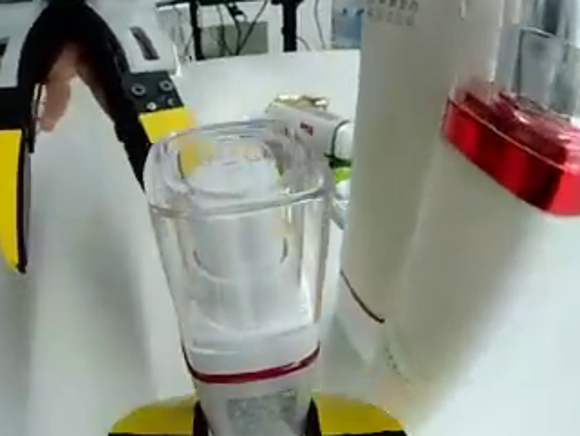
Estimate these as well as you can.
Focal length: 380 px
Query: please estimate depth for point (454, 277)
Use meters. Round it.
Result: 0.07 meters.
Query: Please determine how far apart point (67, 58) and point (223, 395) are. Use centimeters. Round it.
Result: 18 centimeters.
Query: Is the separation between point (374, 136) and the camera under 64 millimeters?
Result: Nope.
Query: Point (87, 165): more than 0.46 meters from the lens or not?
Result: Nope.
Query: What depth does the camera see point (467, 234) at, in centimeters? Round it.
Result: 7 centimeters.
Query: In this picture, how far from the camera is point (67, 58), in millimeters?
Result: 164 millimeters.
